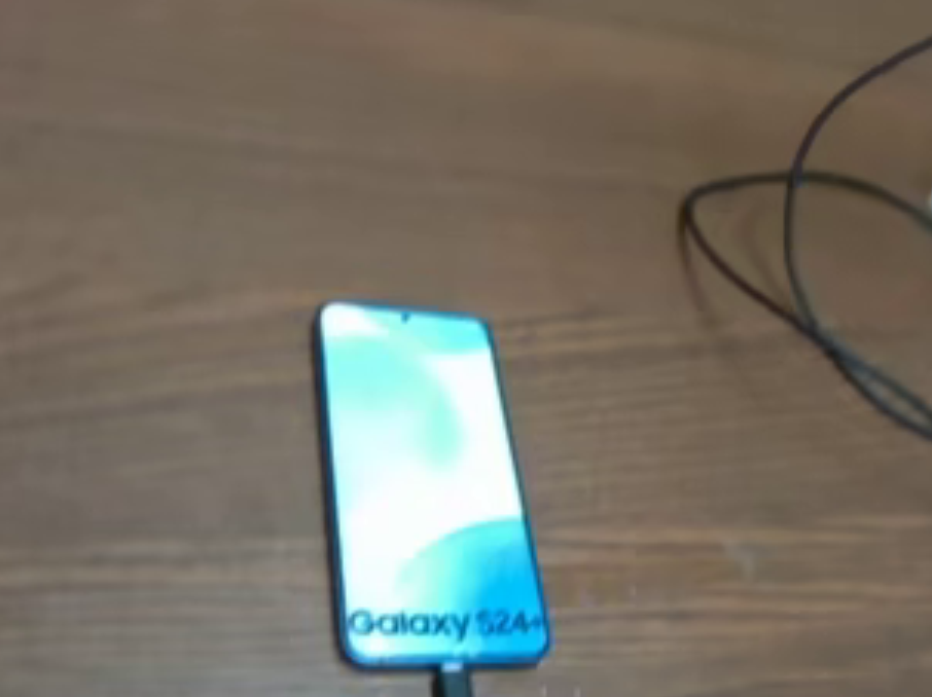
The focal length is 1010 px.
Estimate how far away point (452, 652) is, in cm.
34.0
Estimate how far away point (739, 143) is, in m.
0.605
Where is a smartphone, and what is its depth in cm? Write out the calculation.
Pixel: (430, 519)
Endpoints: (327, 492), (518, 477)
Span in pixels = √((518 - 327)² + (492 - 477)²) = 192 px
True span ≈ 7.5 cm
Depth = focal length × true span / span in pixels = 1010 × 7.5 / 192 = 39.5 cm
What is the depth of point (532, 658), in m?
0.352
